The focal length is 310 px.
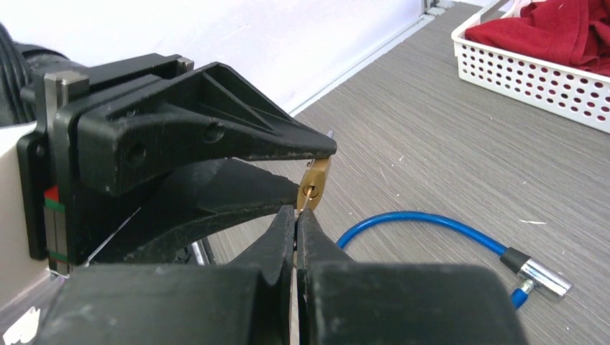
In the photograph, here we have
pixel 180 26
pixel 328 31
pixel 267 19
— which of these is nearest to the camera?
pixel 180 26

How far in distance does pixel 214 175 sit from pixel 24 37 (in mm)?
504

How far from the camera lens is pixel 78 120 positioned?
0.276ft

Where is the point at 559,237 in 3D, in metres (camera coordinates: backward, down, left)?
(-0.341, 0.068, -0.286)

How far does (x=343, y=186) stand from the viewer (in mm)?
492

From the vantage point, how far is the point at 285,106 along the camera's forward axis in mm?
730

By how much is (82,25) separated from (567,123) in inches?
28.37

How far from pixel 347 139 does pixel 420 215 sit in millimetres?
199

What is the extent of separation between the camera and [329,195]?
49.2cm

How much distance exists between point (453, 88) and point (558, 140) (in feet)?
0.59

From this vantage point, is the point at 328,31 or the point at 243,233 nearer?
the point at 243,233

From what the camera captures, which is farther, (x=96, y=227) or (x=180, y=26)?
(x=180, y=26)

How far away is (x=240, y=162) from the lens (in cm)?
18.7

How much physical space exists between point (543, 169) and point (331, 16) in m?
0.49

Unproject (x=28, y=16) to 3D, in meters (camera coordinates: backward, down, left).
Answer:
(-0.445, -0.231, 0.393)

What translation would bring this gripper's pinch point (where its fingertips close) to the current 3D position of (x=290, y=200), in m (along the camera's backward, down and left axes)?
(-0.025, -0.004, 0.003)

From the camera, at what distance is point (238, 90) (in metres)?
0.17

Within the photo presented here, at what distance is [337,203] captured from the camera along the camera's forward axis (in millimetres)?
477

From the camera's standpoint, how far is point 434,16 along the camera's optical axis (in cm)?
68.2

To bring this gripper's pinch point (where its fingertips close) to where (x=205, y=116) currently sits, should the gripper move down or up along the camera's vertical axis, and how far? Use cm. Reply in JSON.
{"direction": "up", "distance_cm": 4.0}

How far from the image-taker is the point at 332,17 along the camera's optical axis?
66.4 centimetres

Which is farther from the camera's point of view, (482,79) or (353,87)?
(353,87)

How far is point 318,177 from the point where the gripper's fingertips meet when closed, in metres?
0.03

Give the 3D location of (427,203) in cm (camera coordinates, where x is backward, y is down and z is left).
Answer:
(-42.2, 3.7, -17.2)

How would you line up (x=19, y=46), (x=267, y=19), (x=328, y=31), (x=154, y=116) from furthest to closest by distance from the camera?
(x=328, y=31) > (x=267, y=19) > (x=19, y=46) > (x=154, y=116)

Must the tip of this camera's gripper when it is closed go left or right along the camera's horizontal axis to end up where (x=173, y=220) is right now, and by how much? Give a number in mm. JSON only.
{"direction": "left", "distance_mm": 53}

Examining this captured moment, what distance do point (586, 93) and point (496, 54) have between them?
118mm
